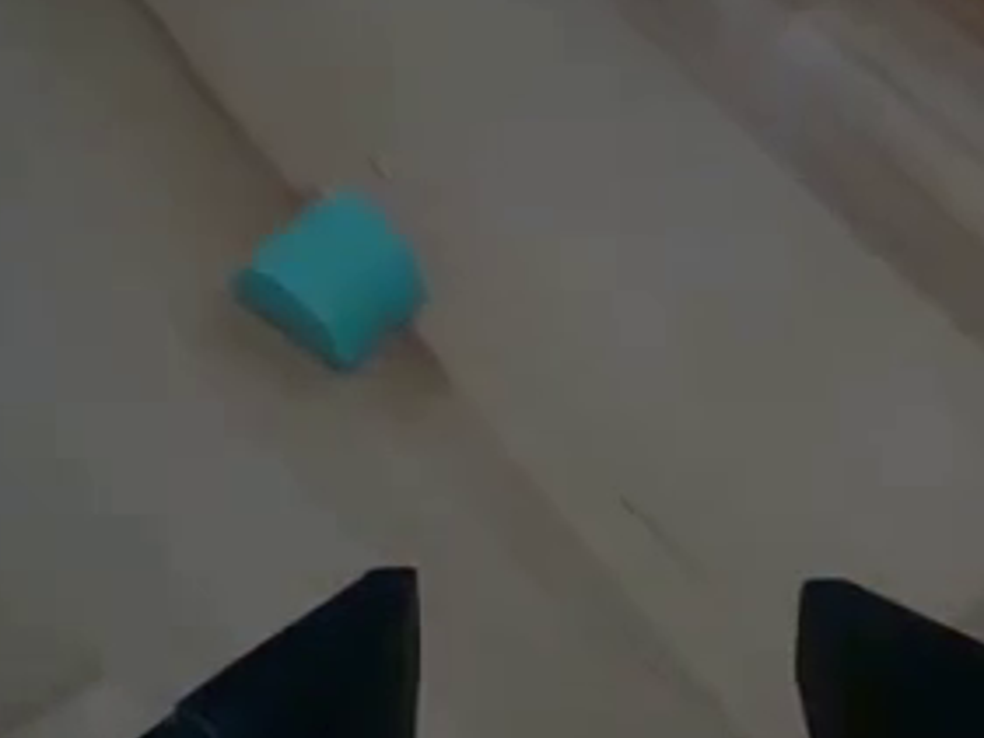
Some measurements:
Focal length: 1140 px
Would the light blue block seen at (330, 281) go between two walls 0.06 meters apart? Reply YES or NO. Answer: YES
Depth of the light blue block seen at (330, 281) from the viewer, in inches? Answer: about 9.9 inches
